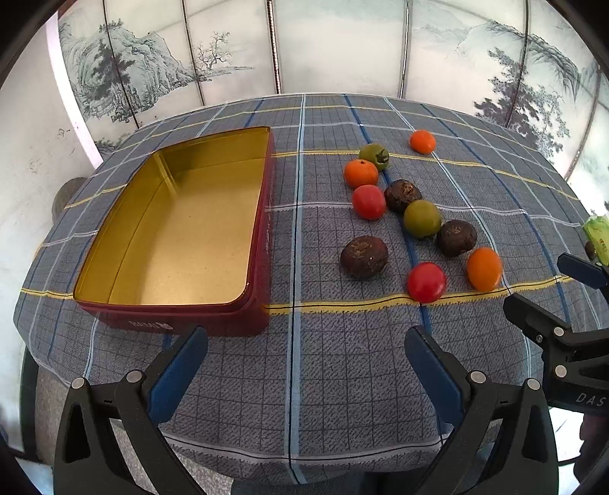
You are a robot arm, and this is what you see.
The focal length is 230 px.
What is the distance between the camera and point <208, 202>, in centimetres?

24.7 cm.

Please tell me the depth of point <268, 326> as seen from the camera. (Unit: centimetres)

16.2 cm from the camera.

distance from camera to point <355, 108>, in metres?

Its depth is about 0.413 m.

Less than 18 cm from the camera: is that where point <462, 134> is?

no

